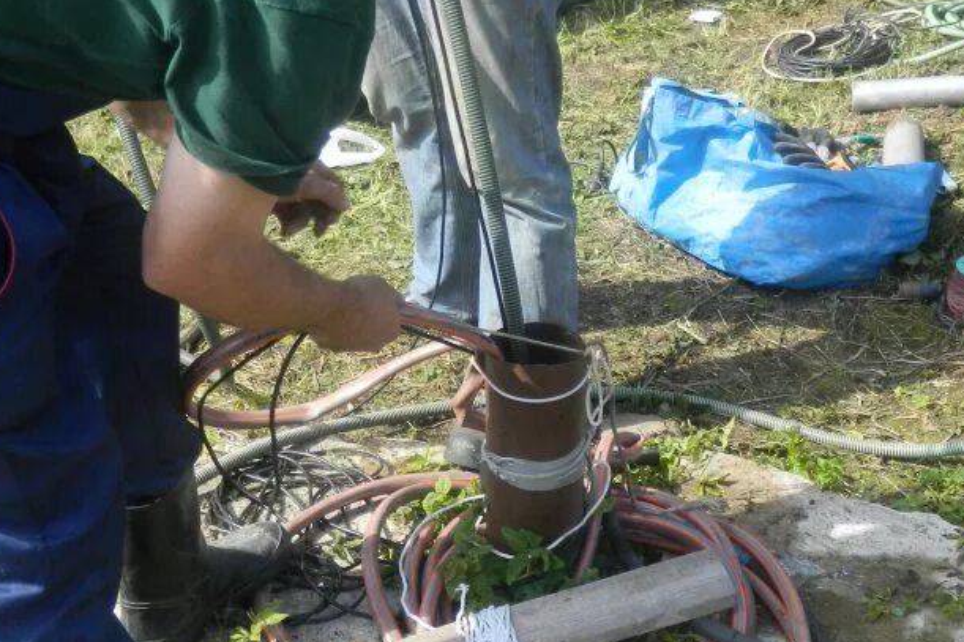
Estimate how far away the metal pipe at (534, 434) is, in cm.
261.7
